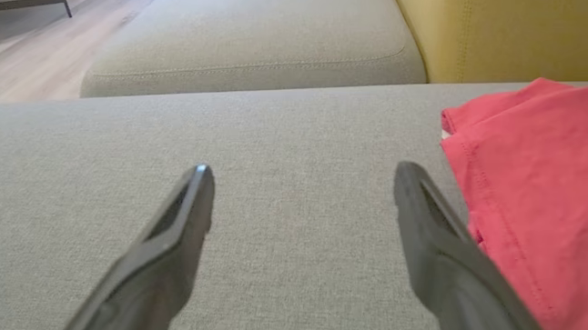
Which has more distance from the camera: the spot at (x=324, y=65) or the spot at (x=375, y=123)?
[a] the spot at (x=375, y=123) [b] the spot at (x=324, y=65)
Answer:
b
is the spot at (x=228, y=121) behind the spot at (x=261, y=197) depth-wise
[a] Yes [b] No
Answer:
a
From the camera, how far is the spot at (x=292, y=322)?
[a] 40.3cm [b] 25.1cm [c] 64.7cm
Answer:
b
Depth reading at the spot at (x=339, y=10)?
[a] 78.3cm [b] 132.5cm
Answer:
a
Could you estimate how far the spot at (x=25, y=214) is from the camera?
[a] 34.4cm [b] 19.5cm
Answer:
a
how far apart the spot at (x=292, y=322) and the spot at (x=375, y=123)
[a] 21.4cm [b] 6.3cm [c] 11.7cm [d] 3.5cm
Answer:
a
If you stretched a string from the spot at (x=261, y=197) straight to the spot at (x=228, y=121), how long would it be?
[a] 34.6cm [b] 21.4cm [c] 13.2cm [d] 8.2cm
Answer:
c
